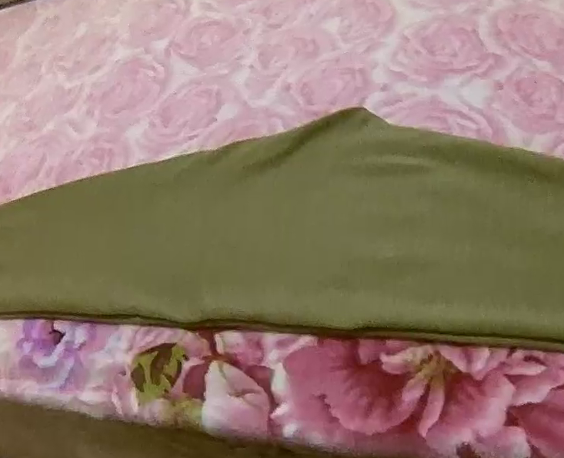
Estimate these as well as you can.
What's the range from the camera to pixel (143, 113)?
Answer: 658mm.
is pixel (349, 84) nearer to camera compared to pixel (146, 256)
Reply YES or NO.
Answer: NO.
distance from camera to pixel (95, 142)?
Answer: 647mm.
From the camera, how far is pixel (336, 312)?
Answer: 427mm.
